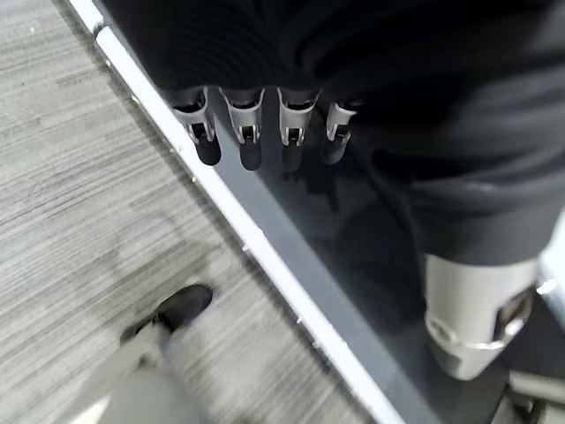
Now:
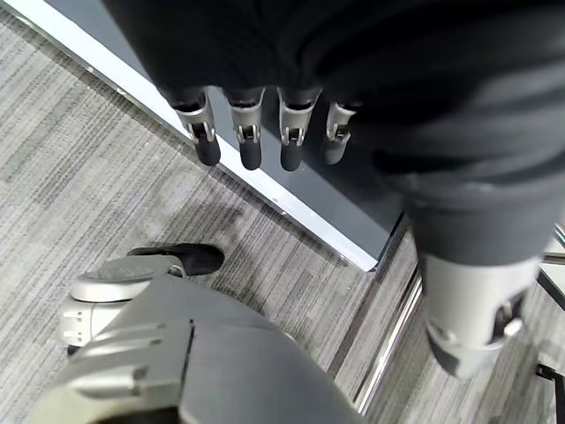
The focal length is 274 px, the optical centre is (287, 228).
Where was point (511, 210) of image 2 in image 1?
on the gripper
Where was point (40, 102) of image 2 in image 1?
[175, 238]
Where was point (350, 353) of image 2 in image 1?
out of view
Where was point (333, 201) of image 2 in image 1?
[402, 403]
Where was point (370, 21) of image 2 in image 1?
on the gripper
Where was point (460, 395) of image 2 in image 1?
out of view
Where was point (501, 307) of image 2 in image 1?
on the gripper
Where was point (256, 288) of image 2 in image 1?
out of view
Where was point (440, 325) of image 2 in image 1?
on the gripper
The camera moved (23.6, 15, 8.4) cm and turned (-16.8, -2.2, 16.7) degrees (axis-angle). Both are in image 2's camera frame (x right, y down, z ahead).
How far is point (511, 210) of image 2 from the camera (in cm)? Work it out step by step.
In image 1: it moves with the camera, so can't triangulate
Estimated depth ≈ 6.2 cm
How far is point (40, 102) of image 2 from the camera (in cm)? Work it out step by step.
In image 1: (175, 238)
Lens distortion: small
Corrected for the turn = (175, 238) rotated by (16.8, 2.2, -16.7) degrees = (181, 189)
Parallax in x = 181 − 40 = 141 px
Pixels from centre = 181 − 287 = -106 px
Depth = (focal length × move right − pixels from centre × move ahead) ÷ parallax = (274 × 23.6 − (-106) × 8.4) ÷ 141 = (6466.4 − (-890.4)) ÷ 141 = 7356.8 ÷ 141 = 52.2 cm
